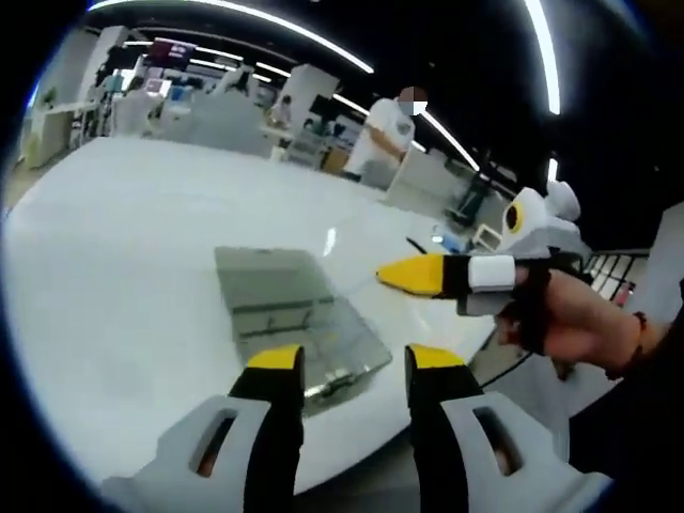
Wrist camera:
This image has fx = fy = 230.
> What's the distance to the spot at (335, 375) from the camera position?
0.252 meters
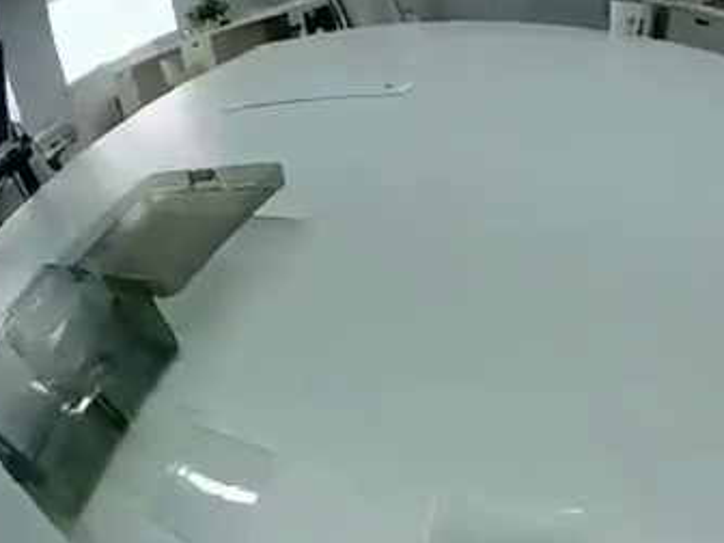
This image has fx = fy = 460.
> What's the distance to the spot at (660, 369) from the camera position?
0.161 meters
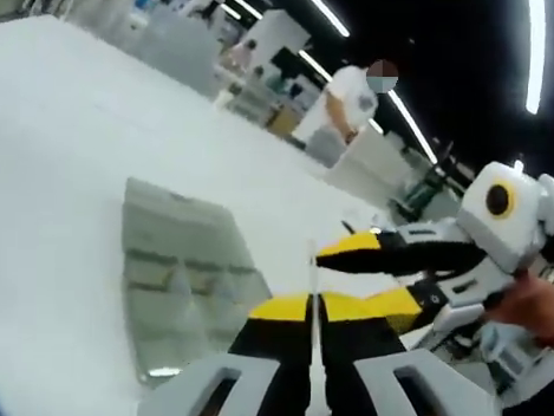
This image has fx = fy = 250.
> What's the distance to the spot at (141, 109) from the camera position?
0.530 meters
